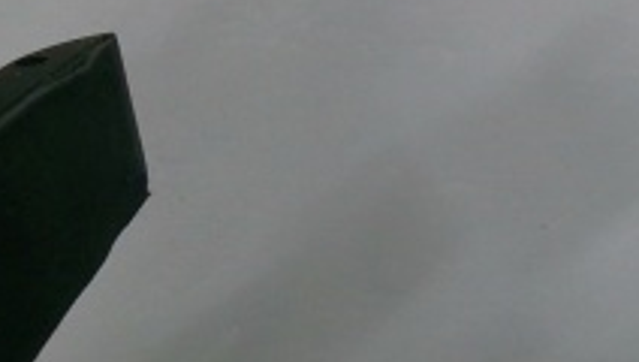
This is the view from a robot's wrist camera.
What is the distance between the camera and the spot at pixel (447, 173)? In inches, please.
~6 inches
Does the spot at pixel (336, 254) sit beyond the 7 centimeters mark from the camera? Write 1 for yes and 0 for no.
1
